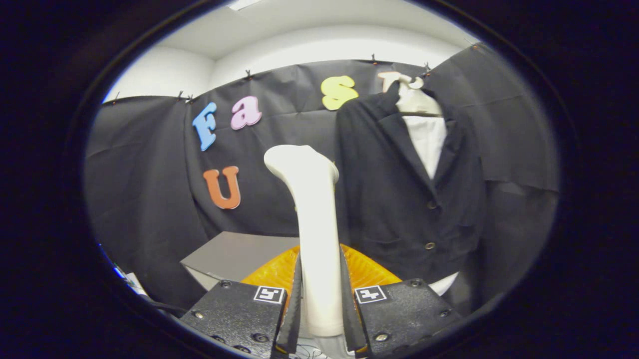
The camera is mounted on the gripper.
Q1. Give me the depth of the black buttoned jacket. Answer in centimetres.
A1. 31

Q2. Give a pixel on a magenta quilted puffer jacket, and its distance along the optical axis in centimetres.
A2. no magenta quilted puffer jacket visible

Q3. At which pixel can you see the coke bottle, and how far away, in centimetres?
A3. not in view

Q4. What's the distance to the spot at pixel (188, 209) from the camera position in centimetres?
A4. 76

